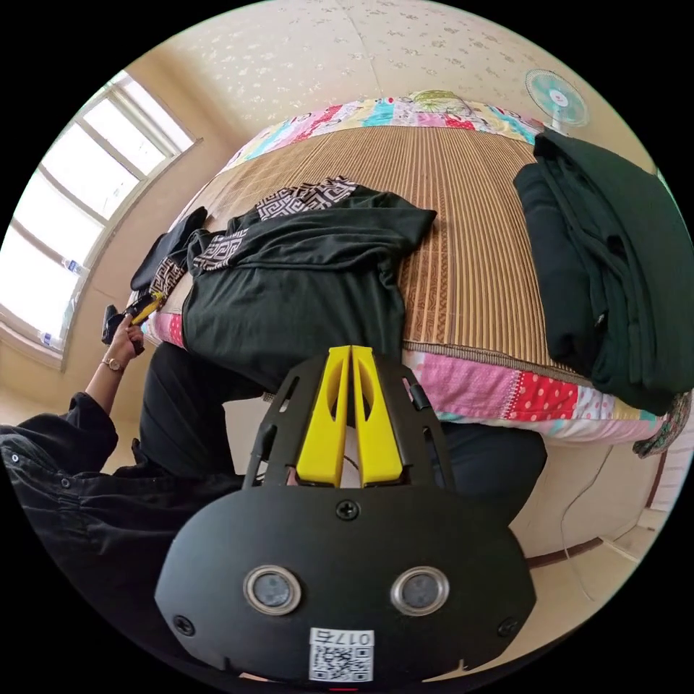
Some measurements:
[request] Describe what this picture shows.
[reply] A person in dark clothes holds a gripper at a bed where a dark patterned garment is spread out and other dark clothing is stacked, with a bright window to the left.
[request] Give the depth of the black long sleeve at (303,289) relative to the camera. Round it. Answer in a sentence.
[reply] That's 26 cm.
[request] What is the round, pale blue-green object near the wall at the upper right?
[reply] It is an electric fan.
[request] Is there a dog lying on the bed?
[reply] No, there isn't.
[request] Which is the more distant of the spot at pixel (412,235) and the cuff at (170,274)? Answer in a sentence.
[reply] I'd go with the cuff at (170,274).
